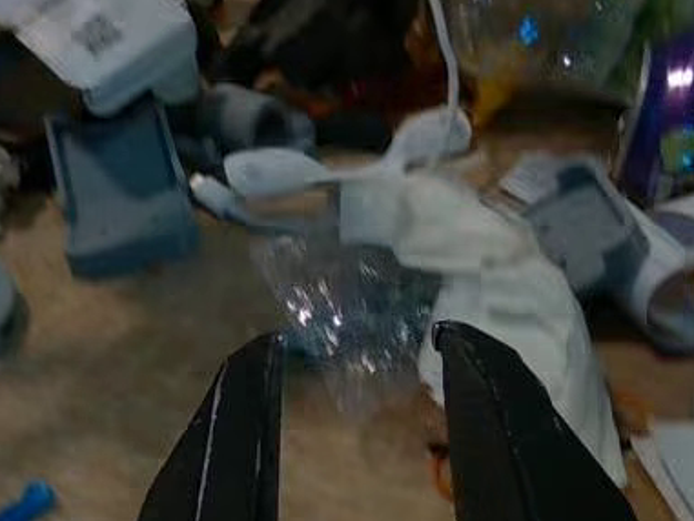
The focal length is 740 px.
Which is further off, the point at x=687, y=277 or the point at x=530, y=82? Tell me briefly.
The point at x=530, y=82, it's more distant.
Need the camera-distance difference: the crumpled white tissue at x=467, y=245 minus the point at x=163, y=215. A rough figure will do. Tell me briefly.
Looks like -7 cm.
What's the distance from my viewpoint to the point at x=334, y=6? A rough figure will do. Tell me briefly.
29 cm or so.
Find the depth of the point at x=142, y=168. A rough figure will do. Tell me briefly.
It's roughly 29 cm from the lens.
